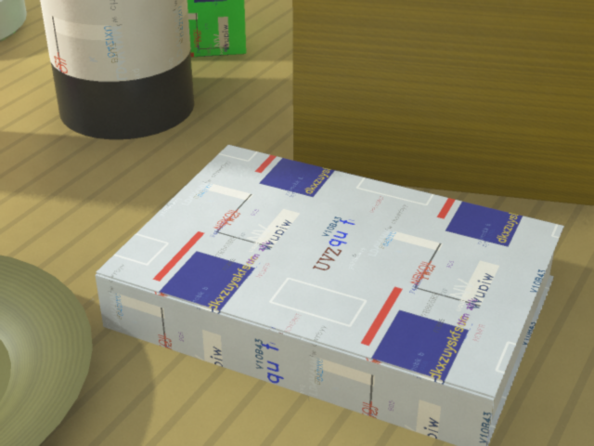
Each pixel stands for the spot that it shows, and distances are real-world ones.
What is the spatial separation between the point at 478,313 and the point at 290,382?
0.279 ft

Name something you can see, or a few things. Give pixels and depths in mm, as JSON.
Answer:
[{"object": "book", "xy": [339, 290], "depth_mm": 411}]

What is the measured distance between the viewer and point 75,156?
0.566m

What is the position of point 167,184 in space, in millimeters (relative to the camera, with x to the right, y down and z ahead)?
(-75, -22, 540)

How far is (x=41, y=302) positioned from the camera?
43.5 centimetres

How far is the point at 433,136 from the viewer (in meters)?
0.516

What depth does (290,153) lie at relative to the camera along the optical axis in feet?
1.863

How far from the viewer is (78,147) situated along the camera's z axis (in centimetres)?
57.5

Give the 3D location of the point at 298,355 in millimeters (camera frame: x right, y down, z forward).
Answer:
(1, 55, 392)

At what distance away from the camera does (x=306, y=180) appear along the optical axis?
1.588ft

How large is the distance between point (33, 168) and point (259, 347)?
0.738 ft

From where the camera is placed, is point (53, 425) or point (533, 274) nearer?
point (53, 425)

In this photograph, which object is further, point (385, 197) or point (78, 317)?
point (385, 197)

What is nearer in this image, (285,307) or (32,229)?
(285,307)

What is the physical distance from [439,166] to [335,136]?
0.199 ft

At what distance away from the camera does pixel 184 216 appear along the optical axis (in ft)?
1.500

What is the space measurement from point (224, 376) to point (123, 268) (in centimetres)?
6.7

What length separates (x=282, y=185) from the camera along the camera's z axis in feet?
1.576
